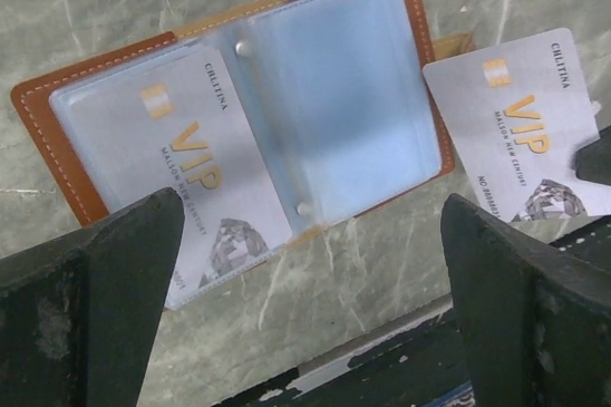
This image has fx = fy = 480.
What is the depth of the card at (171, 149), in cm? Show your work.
Physical size ≈ 9.3 cm
Opposite edges: (126, 63), (236, 274)
Size in pixels = sqrt((236 - 126)^2 + (274 - 63)^2) = 238 px
Distance from the camera = focal length * physical size / size in pixels = 480 * 9.3 / 238 = 18.8 cm
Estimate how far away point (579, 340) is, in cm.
6.6
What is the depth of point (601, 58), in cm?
26.3
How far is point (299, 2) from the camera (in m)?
0.181
